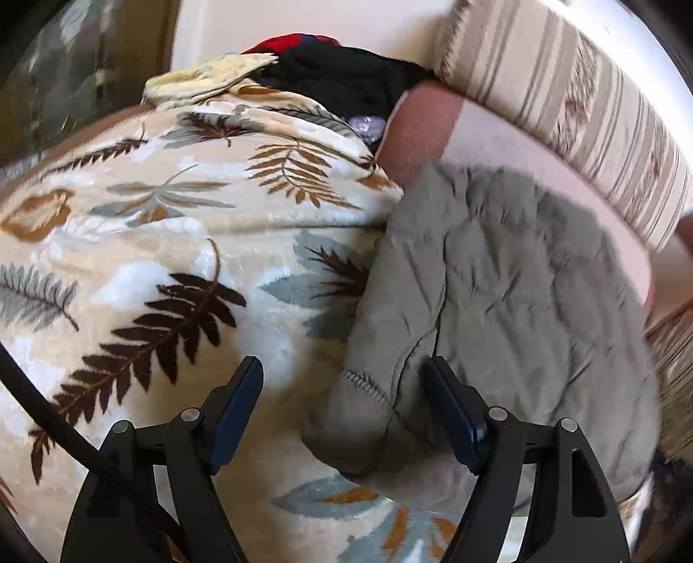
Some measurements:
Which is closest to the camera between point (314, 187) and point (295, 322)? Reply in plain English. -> Weighing point (314, 187) against point (295, 322) for camera distance, the nearer is point (295, 322).
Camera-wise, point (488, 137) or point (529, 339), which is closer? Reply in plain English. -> In the depth comparison of point (488, 137) and point (529, 339), the closer one is point (529, 339).
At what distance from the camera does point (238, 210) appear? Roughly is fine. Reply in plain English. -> Looking through the camera, point (238, 210) is about 233 mm away.
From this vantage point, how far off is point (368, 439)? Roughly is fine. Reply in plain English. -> In camera coordinates, point (368, 439) has a depth of 99 mm.
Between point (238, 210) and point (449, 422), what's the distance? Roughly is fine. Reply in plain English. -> The vector from point (238, 210) to point (449, 422) has a length of 240 mm.
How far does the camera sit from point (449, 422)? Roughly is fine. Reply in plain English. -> Measured from the camera, point (449, 422) is 81 mm away.
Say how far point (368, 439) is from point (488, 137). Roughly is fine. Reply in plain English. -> In the real scene, point (368, 439) and point (488, 137) are separated by 458 mm, point to point.
